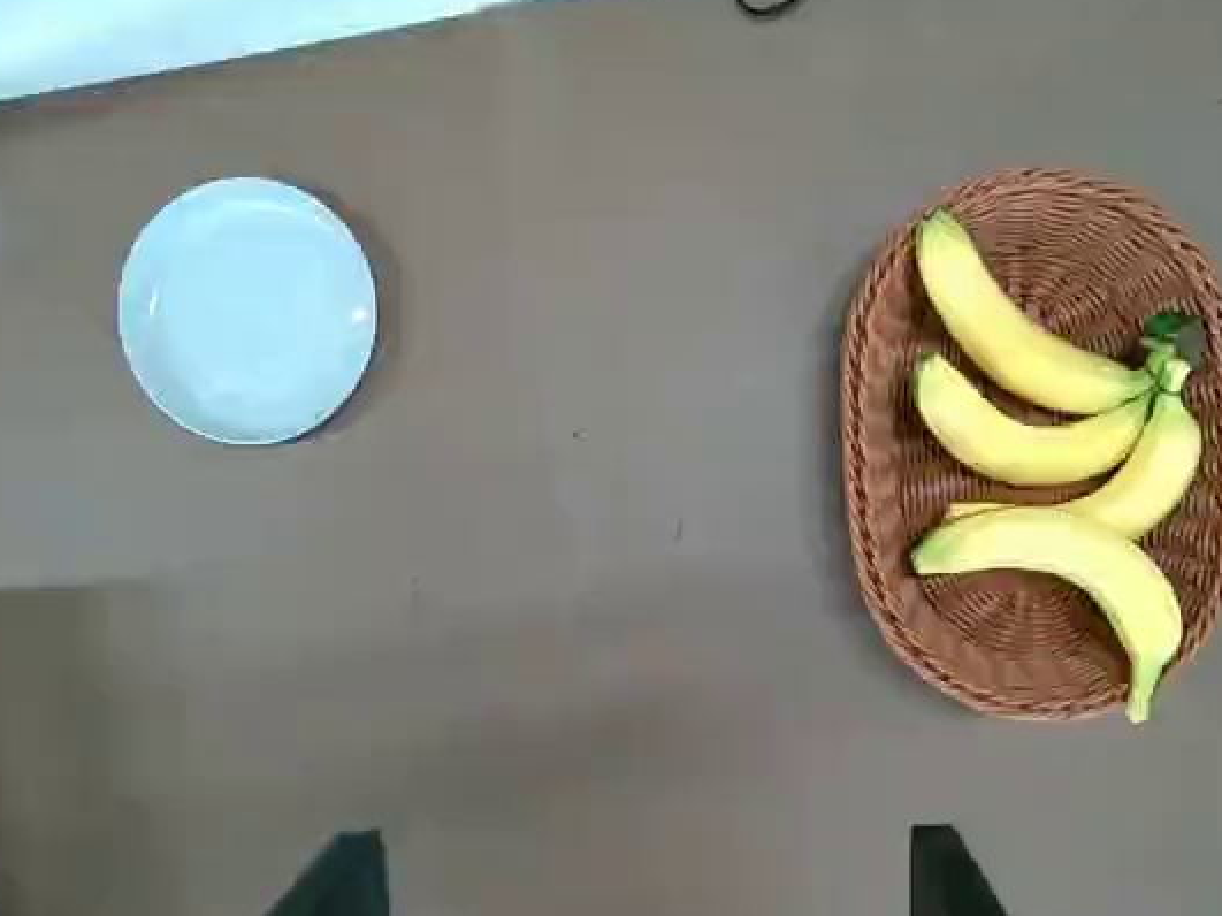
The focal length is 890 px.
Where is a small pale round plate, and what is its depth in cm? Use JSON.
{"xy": [249, 281], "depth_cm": 63.6}
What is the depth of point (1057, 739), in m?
0.629
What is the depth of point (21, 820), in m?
0.663
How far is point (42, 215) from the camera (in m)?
0.645
